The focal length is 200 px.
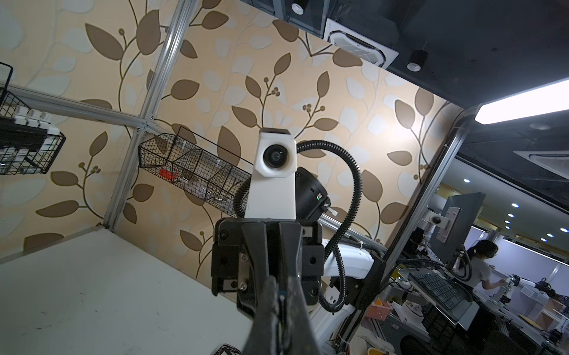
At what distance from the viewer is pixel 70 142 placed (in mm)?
566

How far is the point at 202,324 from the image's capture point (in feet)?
1.969

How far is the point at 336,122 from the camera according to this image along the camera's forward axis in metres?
0.708

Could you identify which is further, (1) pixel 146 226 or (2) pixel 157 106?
(1) pixel 146 226

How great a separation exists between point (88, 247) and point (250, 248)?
0.831 meters

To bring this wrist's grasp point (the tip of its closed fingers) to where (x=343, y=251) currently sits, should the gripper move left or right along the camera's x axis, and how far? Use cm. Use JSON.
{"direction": "right", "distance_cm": 11.8}

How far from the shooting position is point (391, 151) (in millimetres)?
698

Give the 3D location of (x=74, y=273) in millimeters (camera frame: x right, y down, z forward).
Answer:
(-596, 256, 562)

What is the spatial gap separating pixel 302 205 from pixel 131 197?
85.6 cm

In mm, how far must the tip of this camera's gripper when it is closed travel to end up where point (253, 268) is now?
39

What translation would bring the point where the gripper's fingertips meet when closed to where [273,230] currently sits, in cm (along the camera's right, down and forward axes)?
(-0.9, -0.7, 7.8)

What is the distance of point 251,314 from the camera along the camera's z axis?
13.7 cm

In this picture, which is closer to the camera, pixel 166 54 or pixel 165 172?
pixel 165 172

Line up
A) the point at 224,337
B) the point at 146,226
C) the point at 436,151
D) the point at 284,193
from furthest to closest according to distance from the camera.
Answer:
the point at 146,226 > the point at 436,151 > the point at 224,337 > the point at 284,193

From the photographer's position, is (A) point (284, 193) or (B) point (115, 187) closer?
(A) point (284, 193)

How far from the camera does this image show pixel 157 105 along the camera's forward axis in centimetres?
75.9

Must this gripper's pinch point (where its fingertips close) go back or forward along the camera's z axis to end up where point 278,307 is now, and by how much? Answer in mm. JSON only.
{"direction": "back", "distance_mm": 20}

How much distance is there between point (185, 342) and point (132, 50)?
0.823 metres

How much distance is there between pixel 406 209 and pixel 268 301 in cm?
77.6

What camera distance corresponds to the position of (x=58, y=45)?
0.459 metres

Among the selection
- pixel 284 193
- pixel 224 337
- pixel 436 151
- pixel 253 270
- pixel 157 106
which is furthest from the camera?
pixel 157 106

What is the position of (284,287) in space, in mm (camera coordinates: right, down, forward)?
(0, 61, 117)

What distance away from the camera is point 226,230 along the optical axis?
0.565ft

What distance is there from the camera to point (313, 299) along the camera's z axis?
0.177 meters

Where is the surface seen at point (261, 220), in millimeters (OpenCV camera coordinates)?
(-20, 36, 178)

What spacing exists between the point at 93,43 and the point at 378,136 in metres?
0.874

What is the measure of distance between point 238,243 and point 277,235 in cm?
3.4
